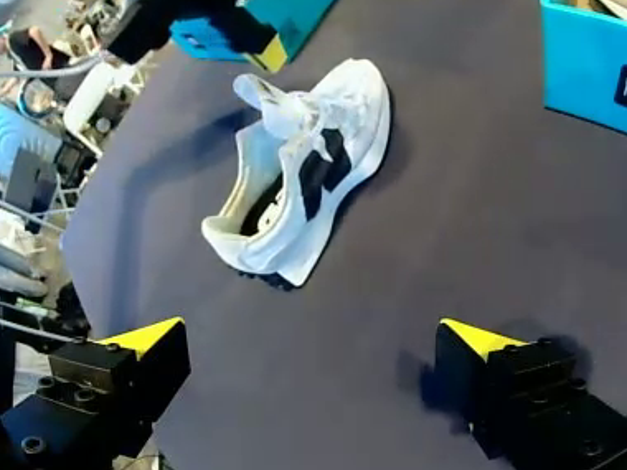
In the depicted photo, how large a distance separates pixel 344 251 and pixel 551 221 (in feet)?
0.72

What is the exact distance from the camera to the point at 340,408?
12.76 inches

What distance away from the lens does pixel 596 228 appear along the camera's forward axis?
0.24 meters

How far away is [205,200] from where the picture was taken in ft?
1.74

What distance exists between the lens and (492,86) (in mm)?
338

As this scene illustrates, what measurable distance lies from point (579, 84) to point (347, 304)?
324 millimetres

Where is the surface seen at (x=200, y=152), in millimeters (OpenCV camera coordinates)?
(-202, -144, 583)

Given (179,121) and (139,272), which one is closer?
(139,272)

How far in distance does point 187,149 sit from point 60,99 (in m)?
3.02

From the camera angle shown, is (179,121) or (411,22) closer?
(411,22)

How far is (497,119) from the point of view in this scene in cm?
32.6

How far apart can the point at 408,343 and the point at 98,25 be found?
7.11 metres

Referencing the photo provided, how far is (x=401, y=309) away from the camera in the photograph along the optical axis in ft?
1.07

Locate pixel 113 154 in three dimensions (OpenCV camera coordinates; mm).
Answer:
(-555, -211, 825)

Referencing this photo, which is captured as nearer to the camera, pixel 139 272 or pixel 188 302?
pixel 188 302

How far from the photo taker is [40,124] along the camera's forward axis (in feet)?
7.84

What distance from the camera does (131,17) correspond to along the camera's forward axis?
0.18 metres
